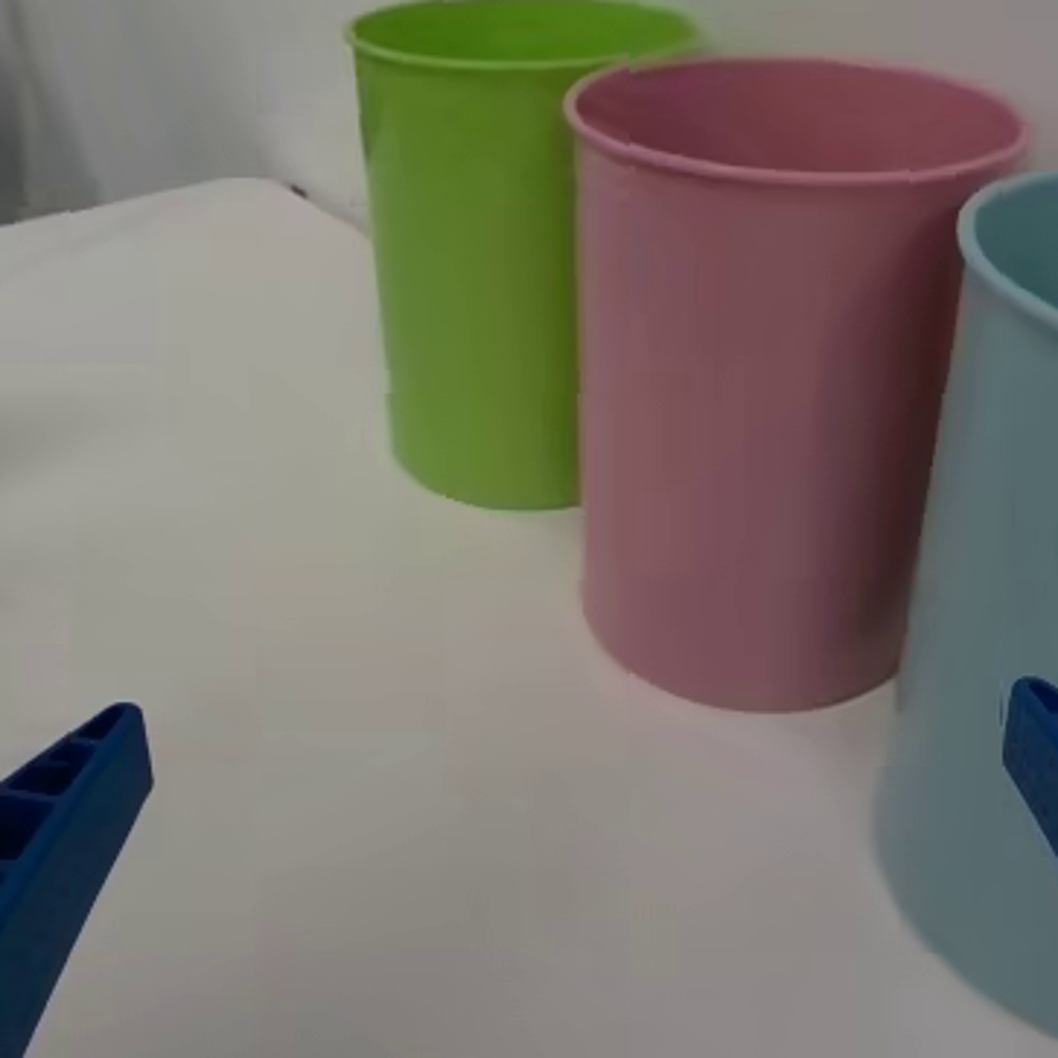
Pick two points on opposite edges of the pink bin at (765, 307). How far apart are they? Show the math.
Physical size ≈ 26.7 cm
Edges: (795, 59), (795, 709)
Size in pixels = 709 - 59 = 650 px
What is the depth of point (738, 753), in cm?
43.2
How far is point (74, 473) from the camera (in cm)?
59.8
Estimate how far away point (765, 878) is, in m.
0.384
